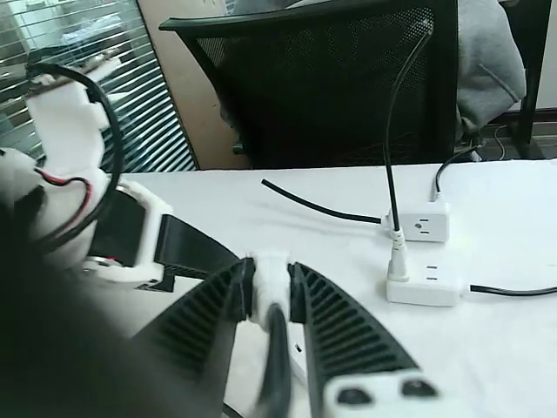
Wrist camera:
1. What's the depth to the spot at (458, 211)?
36.3 cm
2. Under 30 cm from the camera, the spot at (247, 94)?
no
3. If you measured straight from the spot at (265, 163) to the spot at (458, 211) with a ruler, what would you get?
56.7 cm
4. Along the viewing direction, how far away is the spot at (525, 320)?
25.4 cm
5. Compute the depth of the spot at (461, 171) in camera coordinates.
41.6 cm
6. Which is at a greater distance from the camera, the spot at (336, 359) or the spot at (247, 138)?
the spot at (247, 138)
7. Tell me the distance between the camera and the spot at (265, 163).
88.0 cm
